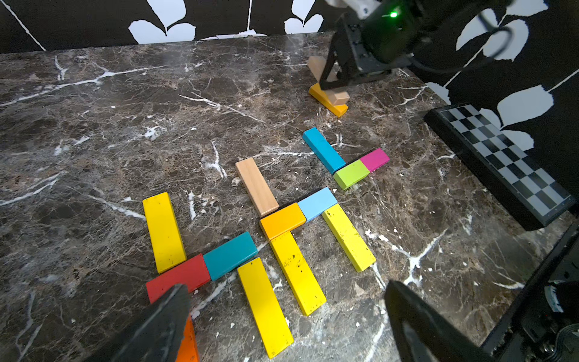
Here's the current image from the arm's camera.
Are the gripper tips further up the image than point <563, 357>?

Yes.

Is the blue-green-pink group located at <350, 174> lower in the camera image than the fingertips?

No.

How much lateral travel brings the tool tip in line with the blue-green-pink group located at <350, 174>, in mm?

Centering the tool tip on the blue-green-pink group located at <350, 174> calls for a sideways translation of 113 millimetres right.

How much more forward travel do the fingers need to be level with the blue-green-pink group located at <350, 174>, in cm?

Along where the gripper points, the separation between its tips and the blue-green-pink group located at <350, 174> is 24.7 centimetres.

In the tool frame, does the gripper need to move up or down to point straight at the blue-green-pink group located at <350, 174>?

To aim directly at the blue-green-pink group located at <350, 174>, the end effector must shift, in its own frame, down.

